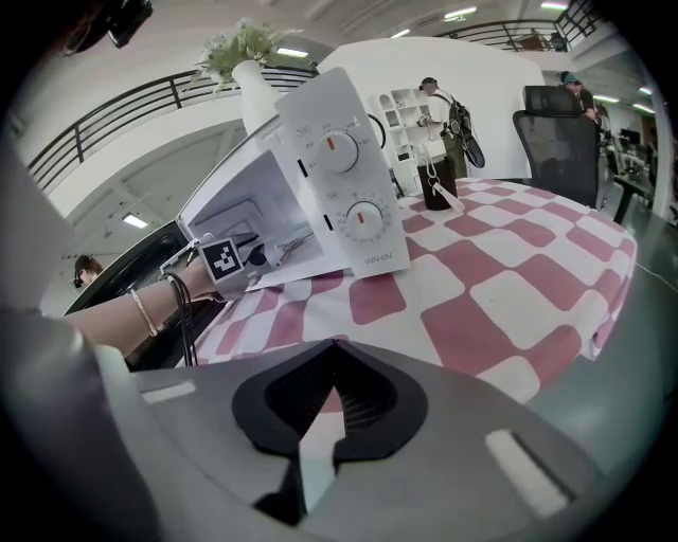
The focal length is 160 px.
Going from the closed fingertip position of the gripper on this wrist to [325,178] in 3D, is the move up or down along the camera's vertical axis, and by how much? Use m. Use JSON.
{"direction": "up", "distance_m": 0.141}

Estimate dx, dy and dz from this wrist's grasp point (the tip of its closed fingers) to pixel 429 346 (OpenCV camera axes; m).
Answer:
(0.083, 0.016, 0.015)

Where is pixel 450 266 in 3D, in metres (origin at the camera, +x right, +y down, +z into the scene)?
(0.137, -0.001, 0.180)

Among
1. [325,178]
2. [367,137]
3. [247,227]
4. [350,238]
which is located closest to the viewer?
[367,137]

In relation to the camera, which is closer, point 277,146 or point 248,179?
point 277,146

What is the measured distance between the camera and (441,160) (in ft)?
0.83

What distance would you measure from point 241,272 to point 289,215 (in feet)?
1.00

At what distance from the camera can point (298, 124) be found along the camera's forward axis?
11.8 centimetres

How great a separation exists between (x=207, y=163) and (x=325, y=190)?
3171 millimetres

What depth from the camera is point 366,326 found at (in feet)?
0.55

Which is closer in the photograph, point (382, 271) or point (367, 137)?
point (367, 137)

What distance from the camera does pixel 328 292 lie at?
0.792 feet

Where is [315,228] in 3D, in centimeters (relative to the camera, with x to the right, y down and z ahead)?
(-3.8, -5.5, 21.8)

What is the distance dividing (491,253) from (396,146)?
2350mm

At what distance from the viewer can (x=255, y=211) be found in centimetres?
44.2

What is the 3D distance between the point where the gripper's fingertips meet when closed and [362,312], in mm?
84

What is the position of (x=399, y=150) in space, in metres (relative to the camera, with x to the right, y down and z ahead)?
(0.771, -1.567, 1.812)

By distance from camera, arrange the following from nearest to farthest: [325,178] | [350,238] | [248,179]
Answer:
[325,178] → [350,238] → [248,179]

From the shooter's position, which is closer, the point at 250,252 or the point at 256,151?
the point at 256,151

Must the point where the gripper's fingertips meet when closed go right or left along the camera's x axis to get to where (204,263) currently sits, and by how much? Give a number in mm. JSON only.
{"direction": "left", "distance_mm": 158}

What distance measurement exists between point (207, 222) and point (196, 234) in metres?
0.04

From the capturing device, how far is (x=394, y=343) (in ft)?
0.45

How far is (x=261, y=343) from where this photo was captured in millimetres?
205

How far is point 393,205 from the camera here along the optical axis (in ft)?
0.50

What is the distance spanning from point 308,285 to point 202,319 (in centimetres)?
28.4

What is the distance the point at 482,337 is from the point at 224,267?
28.9 centimetres

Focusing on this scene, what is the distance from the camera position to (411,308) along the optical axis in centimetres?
16.1
